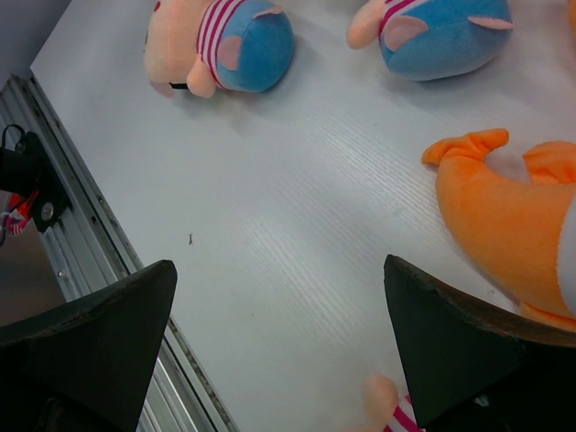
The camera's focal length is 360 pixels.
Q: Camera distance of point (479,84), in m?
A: Roughly 0.286 m.
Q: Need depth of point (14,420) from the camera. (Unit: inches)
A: Close to 2.6 in.
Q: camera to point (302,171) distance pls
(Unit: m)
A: 0.349 m.
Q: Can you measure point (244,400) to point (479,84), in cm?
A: Roughly 33.6 cm in a straight line.
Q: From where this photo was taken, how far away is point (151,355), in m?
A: I'd say 0.123 m.
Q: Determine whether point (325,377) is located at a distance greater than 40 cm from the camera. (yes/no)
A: no
